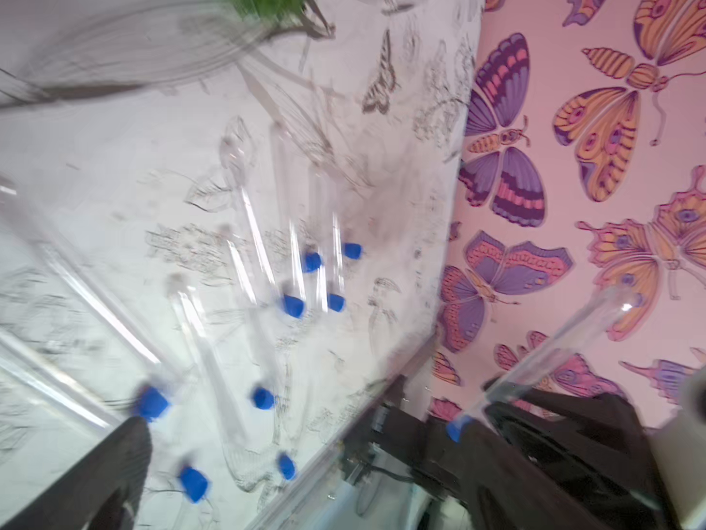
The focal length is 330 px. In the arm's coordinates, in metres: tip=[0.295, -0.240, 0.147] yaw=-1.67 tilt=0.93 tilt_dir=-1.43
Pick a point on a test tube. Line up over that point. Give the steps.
Test tube: pixel (184, 297)
Going straight down, the gripper lands at: (106, 309)
Gap right in the image: about 0.045 m
Gap up in the image: about -0.008 m (measured in the arm's xy plane; from this camera angle, the point appears above the landing spot)
Image right, in the arm's axes = (cos(yaw), sin(yaw)) = (cos(-1.67), sin(-1.67)) = (-0.099, -0.995)
Image up, in the arm's axes = (-sin(yaw), cos(yaw)) = (0.995, -0.099)
Move = gap right * image right + gap up * image up = 0.045 * (-0.099, -0.995) + (-0.008) * (0.995, -0.099) = (-0.012, -0.044) m
Goal = tip + move = (0.295, -0.240) + (-0.012, -0.044) = (0.283, -0.284) m
Distance to move = sqrt((-0.012)^2 + (-0.044)^2) = 0.046 m
Lined up before moving (within 0.02 m)? 0.046 >= 0.02, so no
